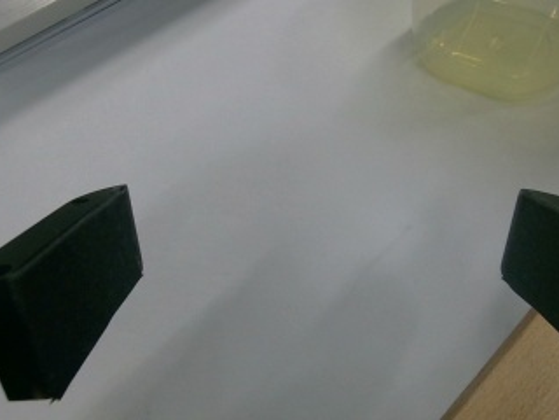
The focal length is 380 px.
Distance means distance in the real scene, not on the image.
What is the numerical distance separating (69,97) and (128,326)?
12.0 cm

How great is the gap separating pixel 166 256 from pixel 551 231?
0.11 m

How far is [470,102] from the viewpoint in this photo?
0.16m

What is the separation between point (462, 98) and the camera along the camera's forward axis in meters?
0.16

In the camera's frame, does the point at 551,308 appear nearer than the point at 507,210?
Yes

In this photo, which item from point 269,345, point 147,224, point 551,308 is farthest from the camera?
point 147,224

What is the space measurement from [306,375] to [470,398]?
47 millimetres

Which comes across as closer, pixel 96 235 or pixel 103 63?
pixel 96 235

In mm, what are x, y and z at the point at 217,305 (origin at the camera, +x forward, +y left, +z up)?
(125, 20, -31)

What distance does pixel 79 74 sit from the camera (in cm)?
19.0

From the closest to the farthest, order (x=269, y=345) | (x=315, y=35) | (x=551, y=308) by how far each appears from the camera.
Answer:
(x=551, y=308)
(x=269, y=345)
(x=315, y=35)

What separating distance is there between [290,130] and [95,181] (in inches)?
3.26

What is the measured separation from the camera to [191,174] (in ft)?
0.50

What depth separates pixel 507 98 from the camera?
0.517 ft

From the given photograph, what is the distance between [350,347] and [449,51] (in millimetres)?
142

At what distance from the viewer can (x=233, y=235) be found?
0.452ft

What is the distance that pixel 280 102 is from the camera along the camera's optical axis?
168 millimetres

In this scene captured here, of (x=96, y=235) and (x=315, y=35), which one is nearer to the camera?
(x=96, y=235)

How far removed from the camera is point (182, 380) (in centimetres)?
11.5

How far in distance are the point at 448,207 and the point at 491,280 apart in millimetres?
29

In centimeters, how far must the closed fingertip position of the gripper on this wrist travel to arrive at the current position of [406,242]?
3.5

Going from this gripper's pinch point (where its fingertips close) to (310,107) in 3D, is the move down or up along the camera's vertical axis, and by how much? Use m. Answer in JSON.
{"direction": "up", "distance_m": 0.051}

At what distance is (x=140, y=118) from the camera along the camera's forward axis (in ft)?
0.56

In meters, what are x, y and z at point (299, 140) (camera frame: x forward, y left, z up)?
(0.157, -0.008, 0.029)

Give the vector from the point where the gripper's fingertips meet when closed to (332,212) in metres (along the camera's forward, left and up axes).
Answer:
(0.027, -0.005, 0.005)

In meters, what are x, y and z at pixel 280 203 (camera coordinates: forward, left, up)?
(0.143, 0.000, 0.002)

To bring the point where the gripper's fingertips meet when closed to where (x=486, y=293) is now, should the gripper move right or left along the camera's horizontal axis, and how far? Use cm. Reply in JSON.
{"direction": "right", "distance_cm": 5.2}
